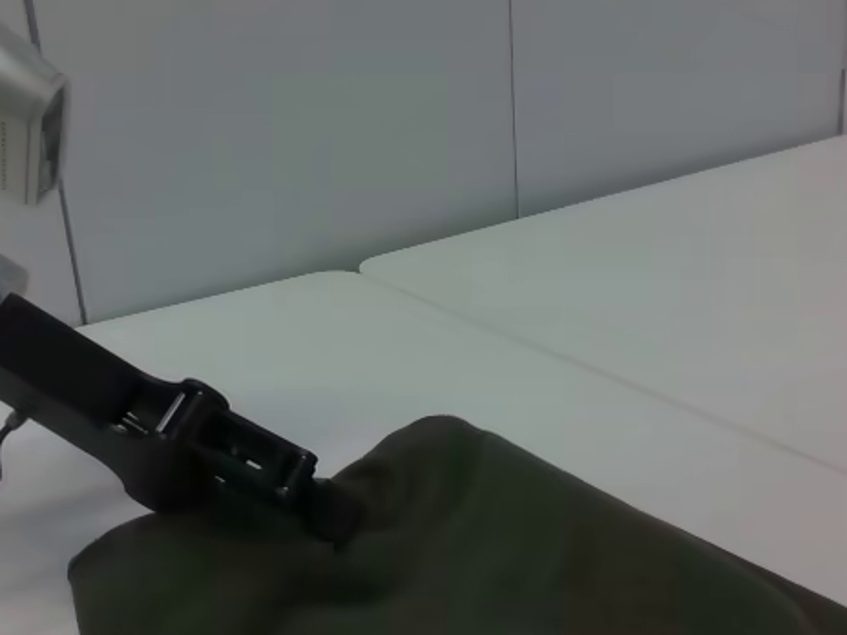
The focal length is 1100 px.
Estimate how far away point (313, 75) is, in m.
0.844
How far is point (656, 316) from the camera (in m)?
0.700
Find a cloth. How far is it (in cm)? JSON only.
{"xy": [499, 586], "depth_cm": 41.8}
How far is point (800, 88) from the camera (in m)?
1.101
